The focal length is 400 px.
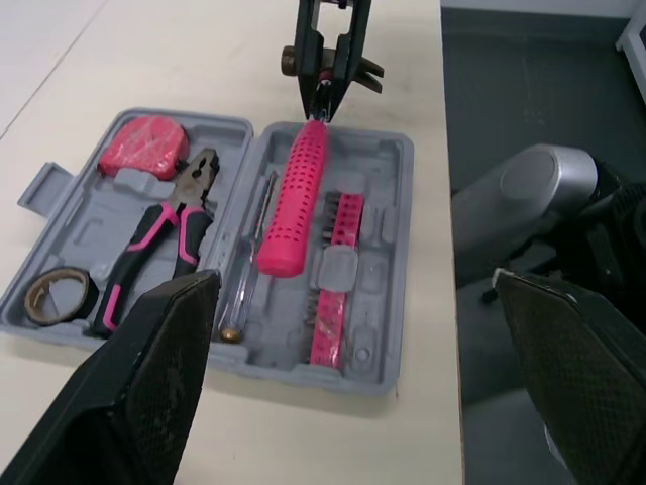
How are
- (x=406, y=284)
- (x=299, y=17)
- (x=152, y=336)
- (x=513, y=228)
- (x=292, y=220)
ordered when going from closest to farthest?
(x=152, y=336)
(x=292, y=220)
(x=299, y=17)
(x=406, y=284)
(x=513, y=228)

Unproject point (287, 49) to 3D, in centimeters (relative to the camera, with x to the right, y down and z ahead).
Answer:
(-2.6, -13.9, 28.2)

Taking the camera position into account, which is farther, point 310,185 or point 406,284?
point 406,284

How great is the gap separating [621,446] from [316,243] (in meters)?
0.219

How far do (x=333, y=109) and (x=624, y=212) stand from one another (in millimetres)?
231

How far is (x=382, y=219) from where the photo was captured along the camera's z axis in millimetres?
274

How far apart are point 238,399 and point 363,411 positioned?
72 millimetres

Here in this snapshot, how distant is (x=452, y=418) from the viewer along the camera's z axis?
8.71 inches

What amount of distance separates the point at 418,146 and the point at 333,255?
0.139m

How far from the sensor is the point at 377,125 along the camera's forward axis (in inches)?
13.63

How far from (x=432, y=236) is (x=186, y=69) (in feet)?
0.971

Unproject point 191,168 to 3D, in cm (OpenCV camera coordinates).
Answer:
(-10.0, -5.7, 29.8)

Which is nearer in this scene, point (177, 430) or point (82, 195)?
point (177, 430)

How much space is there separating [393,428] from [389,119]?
0.249m

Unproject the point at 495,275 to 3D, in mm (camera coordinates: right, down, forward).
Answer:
(44, 8, 103)

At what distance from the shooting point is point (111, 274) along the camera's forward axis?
0.253 m

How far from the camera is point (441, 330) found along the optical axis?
0.248 meters

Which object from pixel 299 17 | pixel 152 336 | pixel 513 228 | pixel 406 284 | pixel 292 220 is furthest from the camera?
pixel 513 228

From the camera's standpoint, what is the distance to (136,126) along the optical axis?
318 millimetres

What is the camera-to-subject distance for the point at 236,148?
32.9 cm

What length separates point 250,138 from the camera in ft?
1.024

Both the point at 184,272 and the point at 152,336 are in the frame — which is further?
the point at 184,272

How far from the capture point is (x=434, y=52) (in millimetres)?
403
